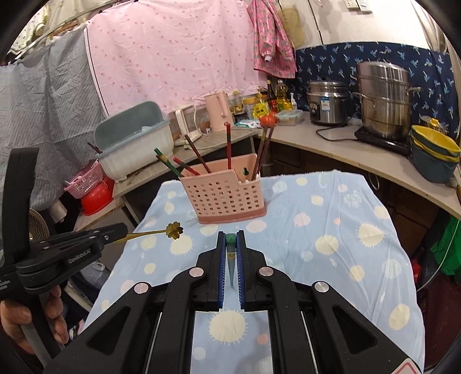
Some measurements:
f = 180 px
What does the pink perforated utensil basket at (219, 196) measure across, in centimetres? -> Side to side, the width of the pink perforated utensil basket at (219, 196) is about 17.9 centimetres.
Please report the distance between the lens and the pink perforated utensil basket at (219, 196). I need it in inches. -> The camera sees the pink perforated utensil basket at (219, 196) at a depth of 16.5 inches.
